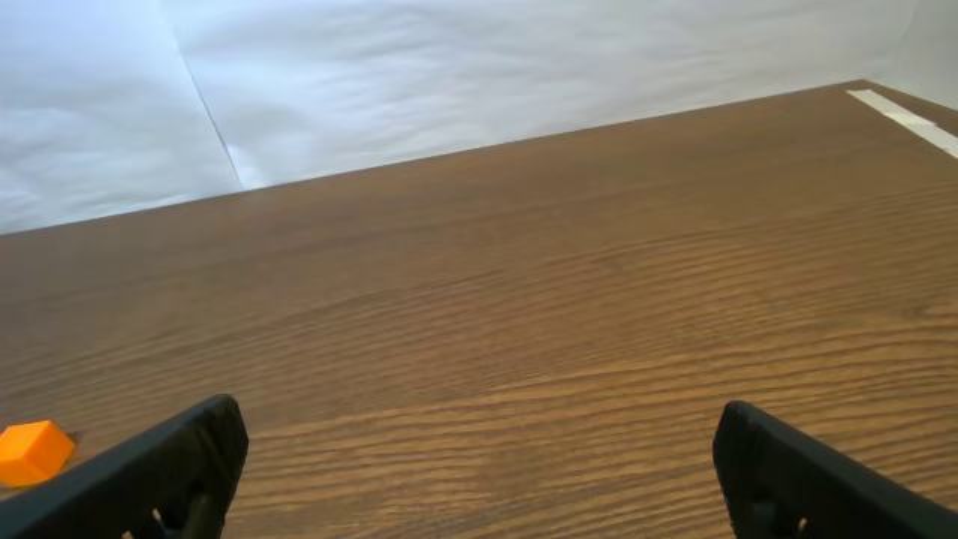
**Question:** Gripper-to-orange cube at 32,448 alignment offset, please. [cm] Format: JSON Use signs: + is left and down.
**Answer:** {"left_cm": 26.8, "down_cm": 15.5}

**Question:** Would the hand remain short of the orange cube at 32,448 following a 7.5 cm forward move along its axis? Format: JSON
**Answer:** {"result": true}

